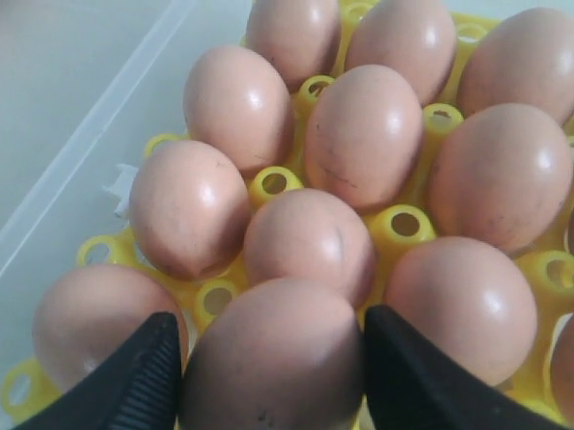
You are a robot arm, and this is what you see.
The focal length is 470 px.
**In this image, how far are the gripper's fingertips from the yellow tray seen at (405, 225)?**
0.070 metres

